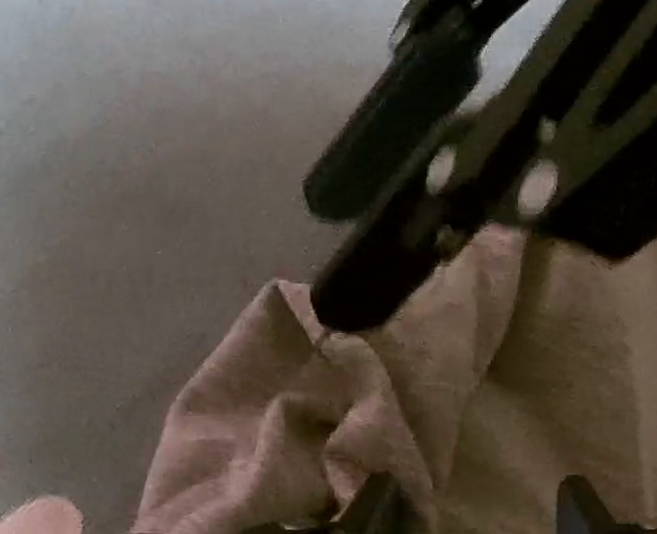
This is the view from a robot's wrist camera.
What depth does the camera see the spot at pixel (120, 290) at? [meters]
0.175 m.
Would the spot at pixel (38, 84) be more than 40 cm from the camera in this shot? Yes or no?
no
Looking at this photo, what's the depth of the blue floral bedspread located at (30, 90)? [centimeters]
Close to 19.9 cm.
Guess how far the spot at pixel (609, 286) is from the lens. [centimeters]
The depth is 21.4 cm.
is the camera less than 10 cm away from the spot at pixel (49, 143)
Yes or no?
no
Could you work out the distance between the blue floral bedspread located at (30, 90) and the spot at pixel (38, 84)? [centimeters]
I get 0.3 cm.
